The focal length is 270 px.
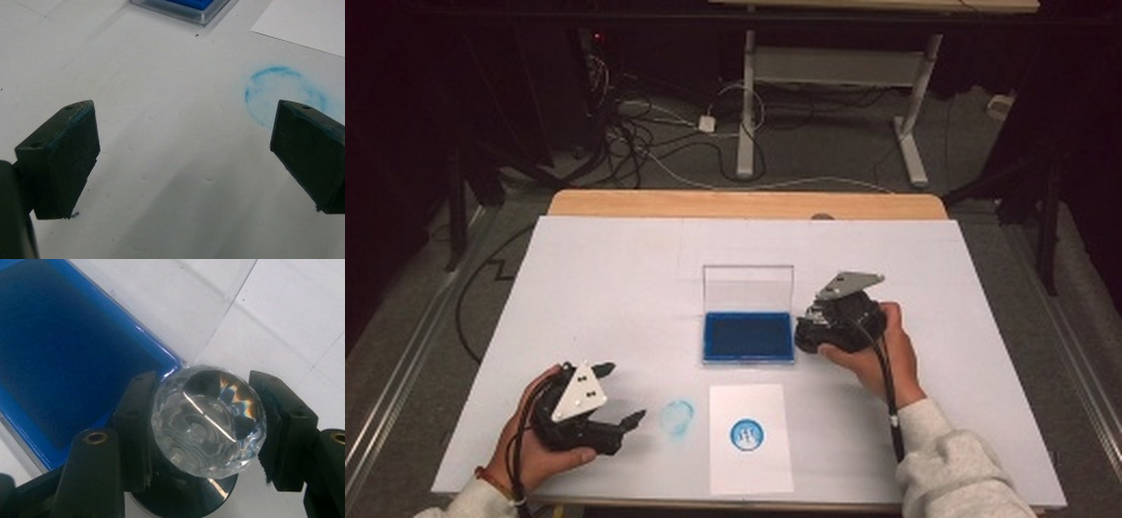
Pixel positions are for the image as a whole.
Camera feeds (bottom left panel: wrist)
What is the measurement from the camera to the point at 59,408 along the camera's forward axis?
131mm

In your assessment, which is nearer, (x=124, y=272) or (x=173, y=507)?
(x=173, y=507)

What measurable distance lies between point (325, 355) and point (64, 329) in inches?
6.60

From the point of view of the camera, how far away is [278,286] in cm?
20.8

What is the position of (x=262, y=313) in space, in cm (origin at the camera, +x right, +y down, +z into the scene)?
(6.6, -5.4, 19.4)

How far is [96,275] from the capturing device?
0.194 m

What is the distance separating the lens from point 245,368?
170 mm

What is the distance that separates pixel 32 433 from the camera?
0.125 m

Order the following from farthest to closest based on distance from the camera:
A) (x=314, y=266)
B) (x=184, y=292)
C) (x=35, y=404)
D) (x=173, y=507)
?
(x=314, y=266), (x=184, y=292), (x=35, y=404), (x=173, y=507)

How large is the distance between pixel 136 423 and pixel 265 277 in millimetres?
188

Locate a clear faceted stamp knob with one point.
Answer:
(206, 421)

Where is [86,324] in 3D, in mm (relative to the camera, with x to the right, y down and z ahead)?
(-49, -36, 156)

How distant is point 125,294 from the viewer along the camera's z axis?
0.188 m

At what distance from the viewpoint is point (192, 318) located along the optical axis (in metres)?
0.185

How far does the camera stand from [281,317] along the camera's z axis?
7.65 inches

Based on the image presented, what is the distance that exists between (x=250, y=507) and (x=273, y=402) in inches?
2.91

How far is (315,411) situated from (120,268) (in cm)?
16.5

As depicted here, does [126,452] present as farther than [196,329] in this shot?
No
